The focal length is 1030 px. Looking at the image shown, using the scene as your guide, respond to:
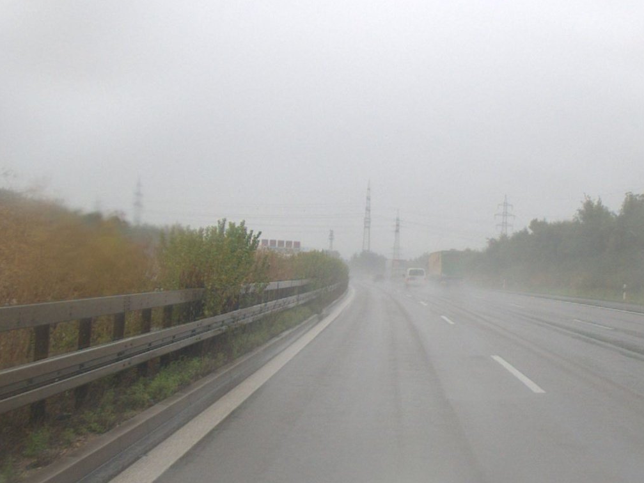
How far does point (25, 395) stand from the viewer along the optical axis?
828 cm

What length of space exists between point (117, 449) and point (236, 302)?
32.0 feet

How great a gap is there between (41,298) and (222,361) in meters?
6.18

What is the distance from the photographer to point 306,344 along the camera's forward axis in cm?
2182

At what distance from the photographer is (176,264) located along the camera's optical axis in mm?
15742

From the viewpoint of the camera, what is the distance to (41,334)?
968cm

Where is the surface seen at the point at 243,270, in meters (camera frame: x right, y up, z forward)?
(-1.32, -0.47, 17.62)

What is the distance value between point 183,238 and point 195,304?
3.37 ft

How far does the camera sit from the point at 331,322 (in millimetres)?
30708

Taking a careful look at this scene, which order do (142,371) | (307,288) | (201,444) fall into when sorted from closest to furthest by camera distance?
(201,444) < (142,371) < (307,288)

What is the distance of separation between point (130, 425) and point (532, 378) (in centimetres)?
712

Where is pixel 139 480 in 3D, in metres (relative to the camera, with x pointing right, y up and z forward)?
(-1.33, -1.67, 7.70)

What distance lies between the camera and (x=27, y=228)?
8.94 meters

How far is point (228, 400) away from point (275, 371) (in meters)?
3.58

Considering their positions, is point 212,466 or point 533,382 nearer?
point 212,466

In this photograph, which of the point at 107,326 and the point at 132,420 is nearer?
the point at 132,420

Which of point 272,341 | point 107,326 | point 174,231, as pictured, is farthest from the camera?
point 272,341

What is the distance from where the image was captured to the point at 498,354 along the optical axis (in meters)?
19.1

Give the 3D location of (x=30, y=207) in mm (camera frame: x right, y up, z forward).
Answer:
(-2467, 271, 9105)

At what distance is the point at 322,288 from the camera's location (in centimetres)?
4000

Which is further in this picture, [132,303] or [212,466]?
[132,303]

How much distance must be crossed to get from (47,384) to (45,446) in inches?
26.5

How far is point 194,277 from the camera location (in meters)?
16.6
